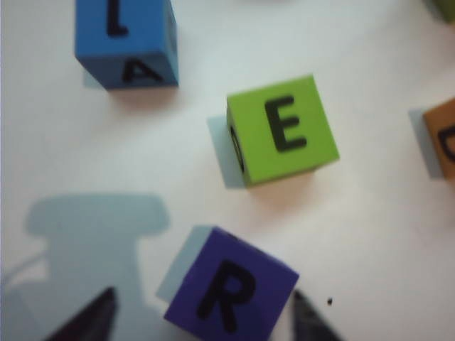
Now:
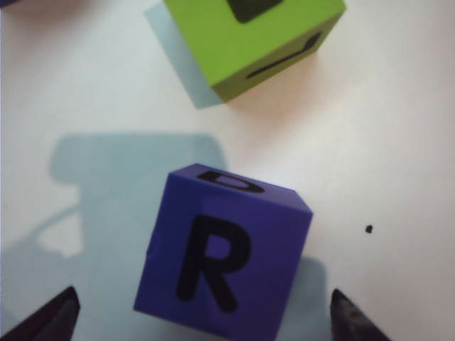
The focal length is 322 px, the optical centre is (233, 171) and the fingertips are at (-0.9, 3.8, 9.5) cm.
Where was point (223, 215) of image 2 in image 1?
[241, 264]
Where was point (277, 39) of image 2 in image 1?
[297, 166]
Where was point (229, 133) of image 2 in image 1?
[246, 210]
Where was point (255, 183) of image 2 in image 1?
[258, 249]
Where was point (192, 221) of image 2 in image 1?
[219, 263]
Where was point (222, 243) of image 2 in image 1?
[236, 283]
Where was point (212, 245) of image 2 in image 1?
[229, 282]
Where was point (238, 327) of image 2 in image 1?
out of view
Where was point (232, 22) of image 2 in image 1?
[273, 151]
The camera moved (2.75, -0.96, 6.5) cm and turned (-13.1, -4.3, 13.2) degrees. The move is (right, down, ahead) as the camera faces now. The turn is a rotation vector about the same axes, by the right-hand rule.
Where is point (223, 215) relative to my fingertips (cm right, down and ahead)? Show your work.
Same point in image 1: (241, 264)
Lens distortion: small
Without the rotation = (241, 264) rotated by (13.1, 4.3, -13.2) degrees = (277, 182)
Disparity in x = 277 - 223 = 54 px
Pixels from centre = 277 - 233 = 44 px
Depth = (focal length × move right - pixels from centre × move ahead) / disparity = (322 × 2.75 - 44 × 6.5) / 54 = (885.5 - 286) / 54 = 599.5 / 54 = 11.1 cm
Right of the camera = (x - centre x) × depth / focal length = (223 - 233) × 11.1 / 322 = -0.3 cm
Down from the camera = (y - centre y) × depth / focal length = (215 - 171) × 11.1 / 322 = 1.5 cm
Offset = (right, down, depth) - fingertips = (-0.3, 1.5, 11.1) - (-0.9, 3.8, 9.5) = (0.6, -2.3, 1.6) cm
Is that point where the fingertips would close? no
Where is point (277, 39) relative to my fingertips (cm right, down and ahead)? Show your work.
Same point in image 1: (297, 166)
Lens distortion: small
Without the rotation = (297, 166) rotated by (13.1, 4.3, -13.2) degrees = (313, 72)
Disparity in x = 313 - 277 = 36 px
Pixels from centre = 313 - 233 = 80 px
Depth = (focal length × move right - pixels from centre × move ahead) / disparity = (322 × 2.75 - 80 × 6.5) / 36 = (885.5 - 520) / 36 = 365.5 / 36 = 10.2 cm
Right of the camera = (x - centre x) × depth / focal length = (277 - 233) × 10.2 / 322 = 1.4 cm
Down from the camera = (y - centre y) × depth / focal length = (39 - 171) × 10.2 / 322 = -4.2 cm
Offset = (right, down, depth) - fingertips = (1.4, -4.2, 10.2) - (-0.9, 3.8, 9.5) = (2.3, -8.0, 0.7) cm
Is that point where the fingertips would close? no
